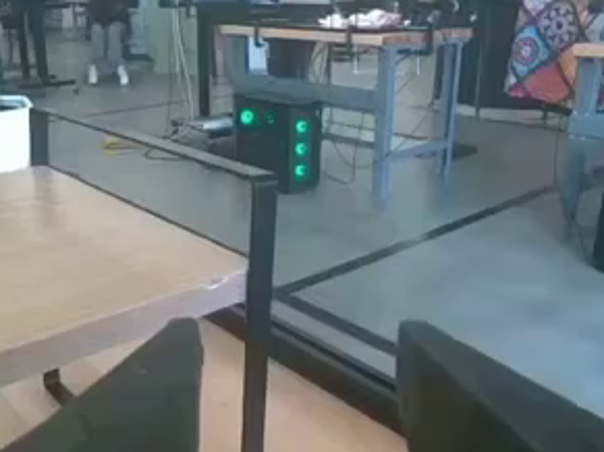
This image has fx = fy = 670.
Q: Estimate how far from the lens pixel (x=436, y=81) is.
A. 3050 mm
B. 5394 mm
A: A
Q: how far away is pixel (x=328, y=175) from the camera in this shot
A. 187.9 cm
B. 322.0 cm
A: B
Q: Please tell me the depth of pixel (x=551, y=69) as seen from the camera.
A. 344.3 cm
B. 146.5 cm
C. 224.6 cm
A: A
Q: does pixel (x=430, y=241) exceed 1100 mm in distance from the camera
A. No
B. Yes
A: B
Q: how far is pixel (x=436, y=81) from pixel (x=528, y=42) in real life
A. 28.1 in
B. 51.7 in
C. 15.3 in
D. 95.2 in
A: A
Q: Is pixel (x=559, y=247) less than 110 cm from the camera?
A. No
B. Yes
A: A
